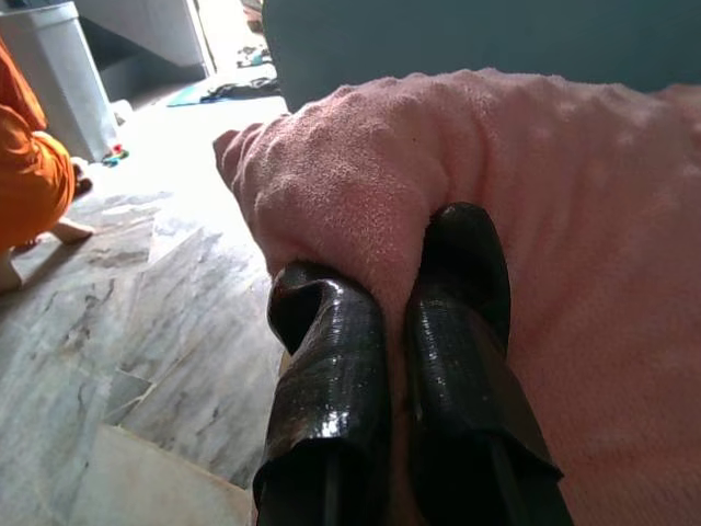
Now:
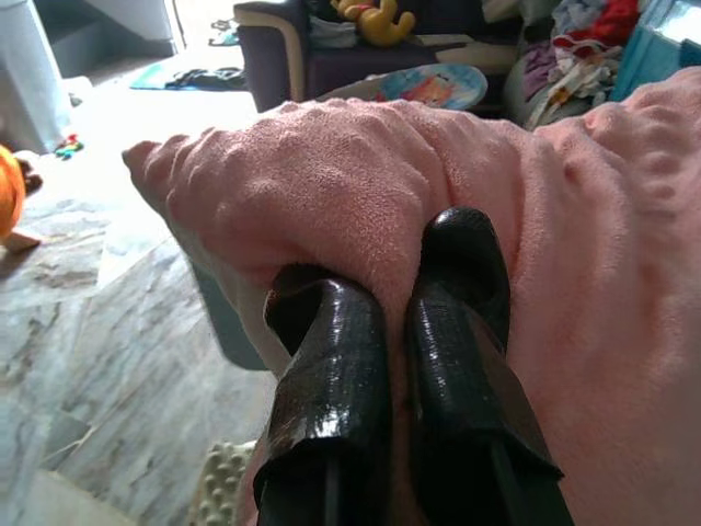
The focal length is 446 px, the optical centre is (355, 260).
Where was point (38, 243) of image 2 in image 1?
[90, 234]
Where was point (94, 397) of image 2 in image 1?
[153, 356]
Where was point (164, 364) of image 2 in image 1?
[222, 322]
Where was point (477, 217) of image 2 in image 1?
on the gripper
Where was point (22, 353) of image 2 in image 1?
[80, 324]
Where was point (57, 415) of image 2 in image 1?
[117, 375]
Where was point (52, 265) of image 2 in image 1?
[104, 249]
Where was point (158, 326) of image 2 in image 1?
[212, 290]
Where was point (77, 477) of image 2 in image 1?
[141, 429]
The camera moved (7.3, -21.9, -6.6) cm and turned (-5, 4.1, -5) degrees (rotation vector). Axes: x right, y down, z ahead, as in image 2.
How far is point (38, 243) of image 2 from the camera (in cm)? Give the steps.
In image 1: (90, 234)
Lens distortion: small
Without the rotation = (90, 234) rotated by (5, -4.1, 5) degrees = (47, 167)
Disparity in y = 167 - 243 = -76 px
Pixels from centre = 167 - 260 = -93 px
Depth = (focal length * move down - pixels from centre * move ahead) / disparity = (446 * (-21.9) - (-93) * (-6.6)) / (-76) = (-9767.4 - 613.8) / (-76) = -10381.2 / (-76) = 136.6 cm
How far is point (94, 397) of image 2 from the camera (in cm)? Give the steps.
In image 1: (153, 356)
Lens distortion: small
Without the rotation = (153, 356) rotated by (5, -4.1, 5) degrees = (110, 299)
Disparity in y = 299 - 397 = -98 px
Pixels from centre = 299 - 260 = 39 px
Depth = (focal length * move down - pixels from centre * move ahead) / disparity = (446 * (-21.9) - 39 * (-6.6)) / (-98) = (-9767.4 - (-257.4)) / (-98) = -9510 / (-98) = 97.0 cm
